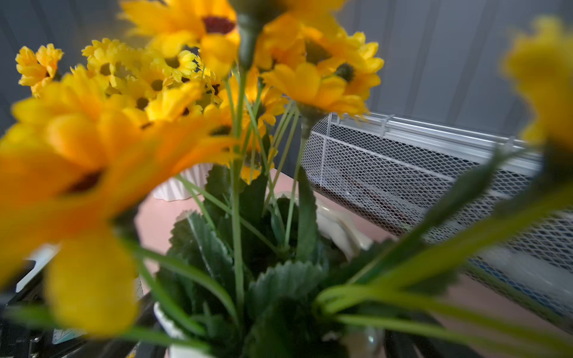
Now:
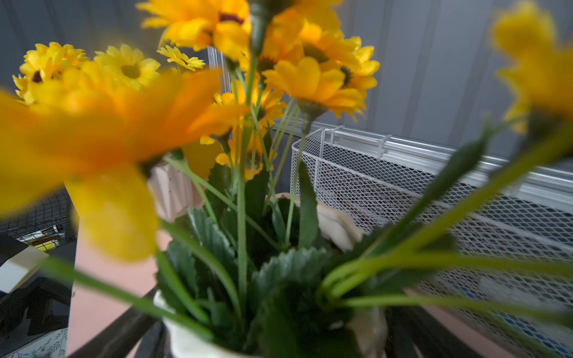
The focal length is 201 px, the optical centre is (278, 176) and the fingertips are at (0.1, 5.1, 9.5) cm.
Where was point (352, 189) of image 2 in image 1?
[357, 164]
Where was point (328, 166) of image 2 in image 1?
[335, 144]
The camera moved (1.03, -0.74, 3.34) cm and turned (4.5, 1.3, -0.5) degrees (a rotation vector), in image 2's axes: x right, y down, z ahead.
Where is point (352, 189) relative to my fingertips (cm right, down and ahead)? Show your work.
Same point in image 1: (357, 164)
Lens distortion: small
Without the rotation = (357, 164) rotated by (-4.5, -1.3, 0.5) degrees = (352, 180)
Shift in y = 180 - 189 = -9 px, too small to triangulate
Estimated depth ~ 27.1 cm
Right of the camera = (x - centre x) * depth / focal length = (352 - 278) * 27.1 / 201 = 10.0 cm
Down from the camera = (y - centre y) * depth / focal length = (189 - 176) * 27.1 / 201 = 1.8 cm
Offset = (right, down, depth) - fingertips = (10.0, 1.8, 27.1) - (0.1, 5.1, 9.5) = (9.9, -3.3, 17.6) cm
Is that point where the fingertips would close? no
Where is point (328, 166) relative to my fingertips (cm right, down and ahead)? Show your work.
Same point in image 1: (335, 144)
Lens distortion: small
Without the rotation = (335, 144) rotated by (-4.5, -1.3, 0.5) degrees = (330, 161)
Shift in y = 161 - 166 = -5 px, too small to triangulate
Estimated depth ~ 27.0 cm
Right of the camera ~ 6.7 cm
Down from the camera ~ -1.1 cm
Offset = (right, down, depth) - fingertips = (6.7, -1.1, 27.0) - (0.1, 5.1, 9.5) = (6.6, -6.2, 17.5) cm
Is that point where the fingertips would close? no
